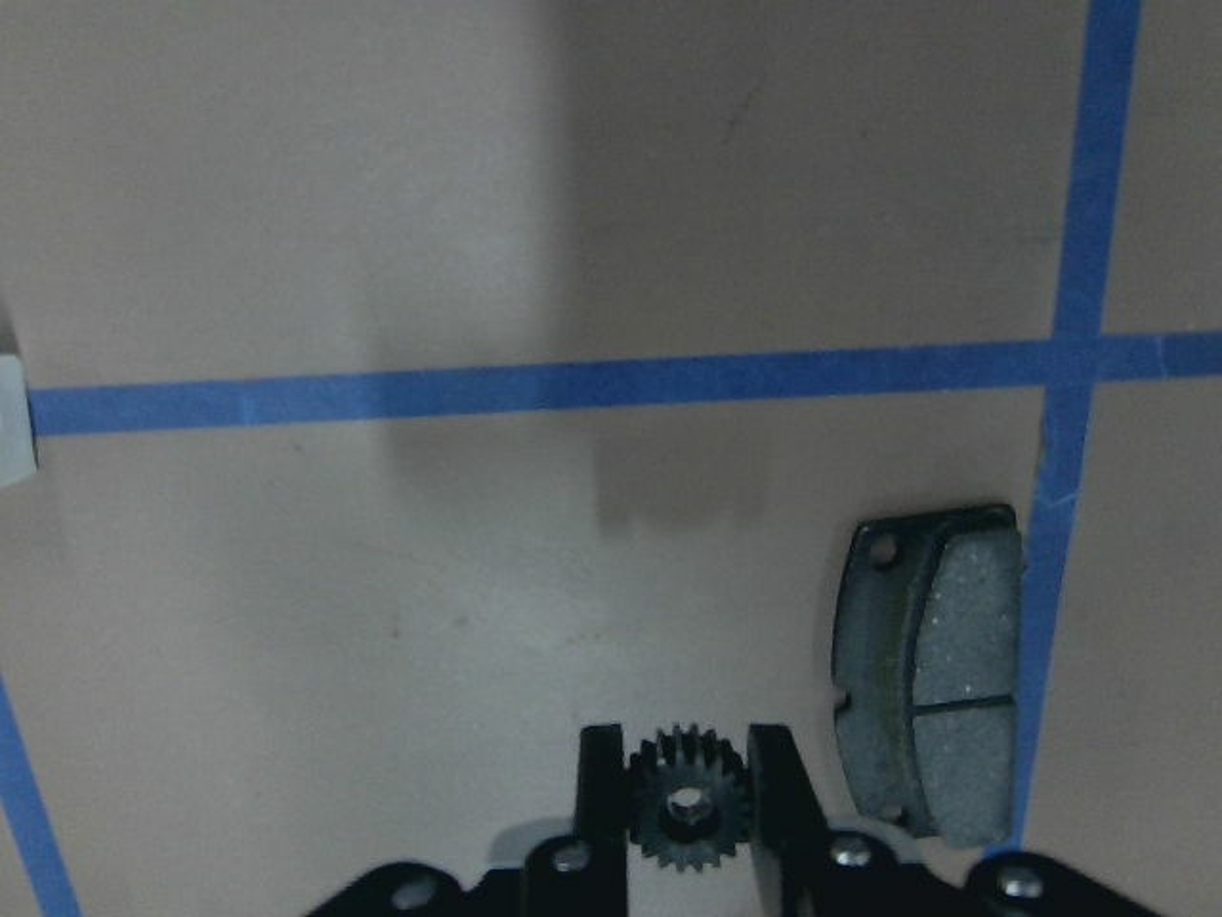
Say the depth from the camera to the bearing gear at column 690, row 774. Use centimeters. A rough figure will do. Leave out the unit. 14
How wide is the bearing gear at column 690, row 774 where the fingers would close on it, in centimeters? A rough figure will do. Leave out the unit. 2
